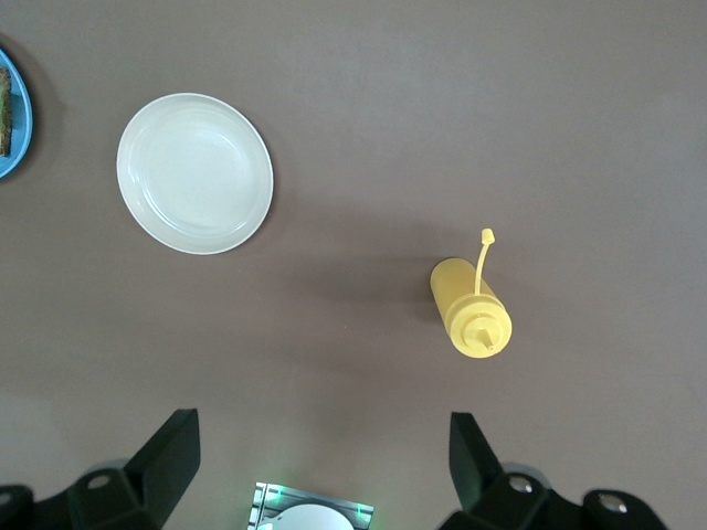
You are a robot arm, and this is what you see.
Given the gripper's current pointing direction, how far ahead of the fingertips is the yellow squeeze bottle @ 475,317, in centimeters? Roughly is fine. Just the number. 25
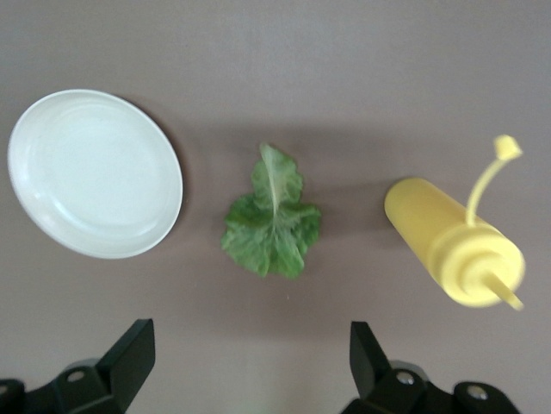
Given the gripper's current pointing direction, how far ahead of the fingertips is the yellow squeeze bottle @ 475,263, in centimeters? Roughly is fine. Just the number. 8
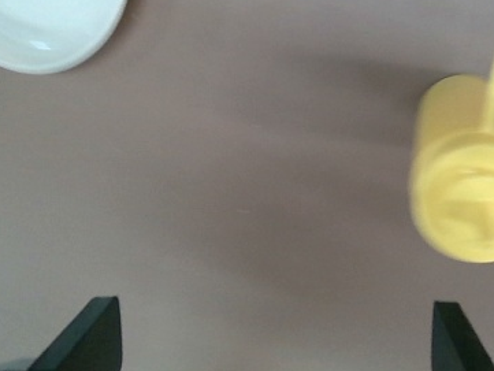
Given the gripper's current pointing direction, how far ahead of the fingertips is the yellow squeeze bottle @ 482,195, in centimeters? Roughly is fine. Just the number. 8
